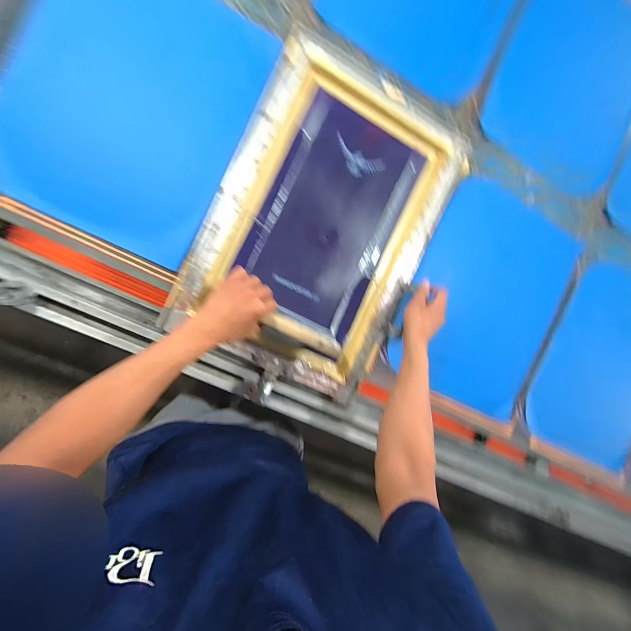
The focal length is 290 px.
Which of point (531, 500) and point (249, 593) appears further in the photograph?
point (531, 500)

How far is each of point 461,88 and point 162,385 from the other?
2.550 ft

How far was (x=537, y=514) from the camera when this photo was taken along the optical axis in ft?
2.380

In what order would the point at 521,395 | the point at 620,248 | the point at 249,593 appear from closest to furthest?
the point at 249,593 → the point at 521,395 → the point at 620,248

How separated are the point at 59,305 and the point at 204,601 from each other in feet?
1.633

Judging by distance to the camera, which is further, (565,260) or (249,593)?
(565,260)

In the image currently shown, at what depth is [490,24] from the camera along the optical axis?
1.967 feet

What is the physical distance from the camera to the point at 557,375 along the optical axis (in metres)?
1.097

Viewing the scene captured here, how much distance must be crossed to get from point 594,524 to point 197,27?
1.555 m

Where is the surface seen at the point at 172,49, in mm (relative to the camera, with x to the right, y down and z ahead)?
(-271, -507, 556)

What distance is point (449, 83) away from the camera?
1.971ft

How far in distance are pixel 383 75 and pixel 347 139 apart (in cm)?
14.6

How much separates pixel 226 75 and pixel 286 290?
1.482ft

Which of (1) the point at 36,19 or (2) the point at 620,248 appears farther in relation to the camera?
(2) the point at 620,248

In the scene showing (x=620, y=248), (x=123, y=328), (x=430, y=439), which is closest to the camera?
(x=430, y=439)

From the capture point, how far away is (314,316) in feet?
1.915

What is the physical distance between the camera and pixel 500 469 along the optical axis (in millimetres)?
694

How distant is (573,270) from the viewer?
69.2cm

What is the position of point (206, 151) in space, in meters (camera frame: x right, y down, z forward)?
(-0.241, -0.363, 0.648)

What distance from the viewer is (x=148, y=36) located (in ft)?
1.760

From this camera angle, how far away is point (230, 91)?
23.70 inches

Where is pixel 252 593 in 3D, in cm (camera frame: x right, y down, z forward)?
(-4.4, 19.3, 20.3)

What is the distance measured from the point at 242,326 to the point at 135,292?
0.517 meters
